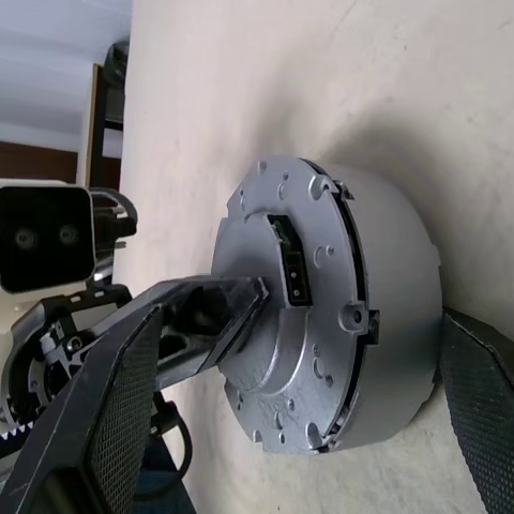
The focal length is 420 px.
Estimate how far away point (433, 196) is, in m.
0.110
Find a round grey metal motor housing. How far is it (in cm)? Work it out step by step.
Pixel: (333, 372)
Endpoints: (318, 166), (338, 448)
Apparent size = √((338 − 318)² + (448 − 166)²) = 283 px
True size ≈ 6.9 cm
Distance from the camera = focal length × true size ÷ apparent size = 420 × 6.9 ÷ 283 = 10.2 cm
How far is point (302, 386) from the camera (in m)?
0.107
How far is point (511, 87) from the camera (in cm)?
9.5
